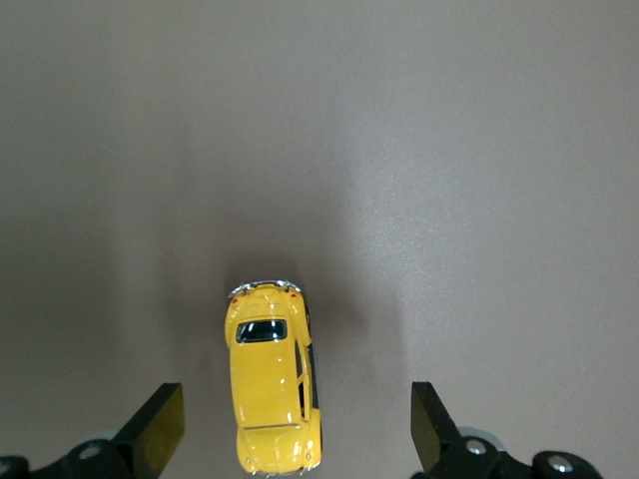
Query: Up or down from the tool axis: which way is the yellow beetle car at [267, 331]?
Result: It's up in the gripper's frame.
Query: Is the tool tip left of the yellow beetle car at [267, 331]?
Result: nope
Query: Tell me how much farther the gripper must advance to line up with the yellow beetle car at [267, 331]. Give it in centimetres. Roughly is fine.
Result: Something like 1 centimetre.
